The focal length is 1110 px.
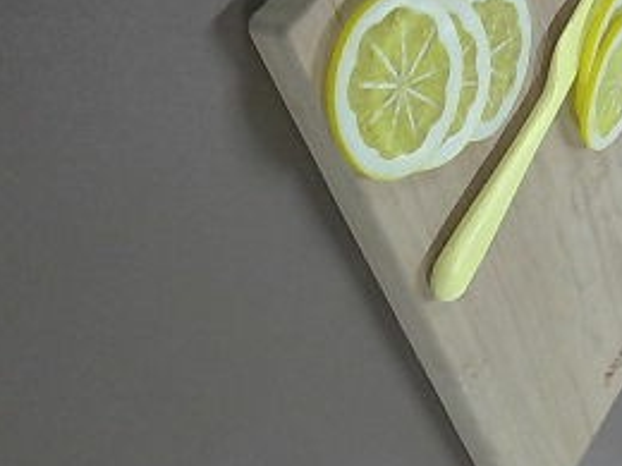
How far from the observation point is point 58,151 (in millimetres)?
289

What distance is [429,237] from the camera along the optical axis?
1.292 ft

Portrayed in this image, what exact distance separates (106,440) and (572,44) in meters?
0.23

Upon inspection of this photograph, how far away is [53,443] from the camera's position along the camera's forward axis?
31.0cm

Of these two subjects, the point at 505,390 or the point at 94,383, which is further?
the point at 505,390

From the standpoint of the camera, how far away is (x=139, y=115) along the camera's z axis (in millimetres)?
306

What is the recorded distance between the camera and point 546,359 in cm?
49.4

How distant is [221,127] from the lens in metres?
0.33

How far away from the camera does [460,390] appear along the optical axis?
0.44m

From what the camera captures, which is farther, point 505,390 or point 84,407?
point 505,390

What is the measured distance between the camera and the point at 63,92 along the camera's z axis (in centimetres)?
28.7

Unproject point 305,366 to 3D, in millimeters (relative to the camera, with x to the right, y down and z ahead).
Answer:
(-2, 46, 386)

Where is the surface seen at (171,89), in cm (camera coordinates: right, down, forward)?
(-3.7, -3.8, 31.2)

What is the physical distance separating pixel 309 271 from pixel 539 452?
0.643 ft

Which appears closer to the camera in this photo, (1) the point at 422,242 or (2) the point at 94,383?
(2) the point at 94,383

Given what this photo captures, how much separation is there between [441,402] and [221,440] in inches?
4.95

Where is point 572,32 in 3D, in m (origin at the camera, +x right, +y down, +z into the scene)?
(0.101, -0.078, 0.426)

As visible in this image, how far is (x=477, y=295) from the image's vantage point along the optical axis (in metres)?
0.43

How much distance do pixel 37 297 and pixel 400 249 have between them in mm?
133

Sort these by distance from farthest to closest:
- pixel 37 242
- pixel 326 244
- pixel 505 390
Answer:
1. pixel 505 390
2. pixel 326 244
3. pixel 37 242

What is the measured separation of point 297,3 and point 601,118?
0.18 meters

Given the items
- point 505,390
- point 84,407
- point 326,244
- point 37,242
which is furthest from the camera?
point 505,390

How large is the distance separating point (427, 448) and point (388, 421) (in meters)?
0.04
